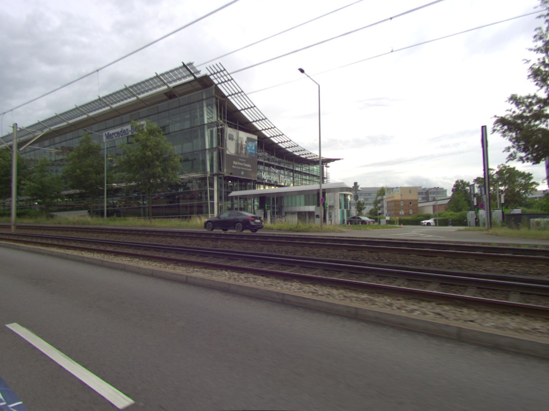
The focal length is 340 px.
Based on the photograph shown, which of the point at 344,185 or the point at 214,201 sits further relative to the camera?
the point at 214,201

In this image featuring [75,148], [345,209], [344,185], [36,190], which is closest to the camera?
[344,185]

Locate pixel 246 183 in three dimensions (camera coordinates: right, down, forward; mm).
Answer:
(-4838, -3638, 58698)

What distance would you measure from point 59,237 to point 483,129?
31231 mm

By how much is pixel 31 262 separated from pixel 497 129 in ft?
79.0

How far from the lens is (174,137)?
185ft

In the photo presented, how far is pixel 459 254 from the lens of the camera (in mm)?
8604

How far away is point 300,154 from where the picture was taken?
228 ft

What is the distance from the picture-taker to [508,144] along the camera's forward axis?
853 inches

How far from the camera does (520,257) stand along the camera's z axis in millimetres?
7893

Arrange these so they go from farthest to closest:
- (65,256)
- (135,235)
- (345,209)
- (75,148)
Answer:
(345,209) > (75,148) > (135,235) > (65,256)

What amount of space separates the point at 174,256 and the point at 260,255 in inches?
126

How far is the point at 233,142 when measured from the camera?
53.1 m

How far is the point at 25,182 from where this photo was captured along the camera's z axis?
158 ft

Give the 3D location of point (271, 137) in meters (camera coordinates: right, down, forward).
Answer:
(-0.59, -11.65, 60.22)

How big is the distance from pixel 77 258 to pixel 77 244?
6657 mm

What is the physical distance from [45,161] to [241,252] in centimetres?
5161

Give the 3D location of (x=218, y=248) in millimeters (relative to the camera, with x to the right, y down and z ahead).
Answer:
(-2009, 1467, 12043)

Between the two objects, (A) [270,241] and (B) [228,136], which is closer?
(A) [270,241]

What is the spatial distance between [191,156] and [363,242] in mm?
46171

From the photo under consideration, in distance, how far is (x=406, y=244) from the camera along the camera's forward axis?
10769mm

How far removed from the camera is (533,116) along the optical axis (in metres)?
18.5
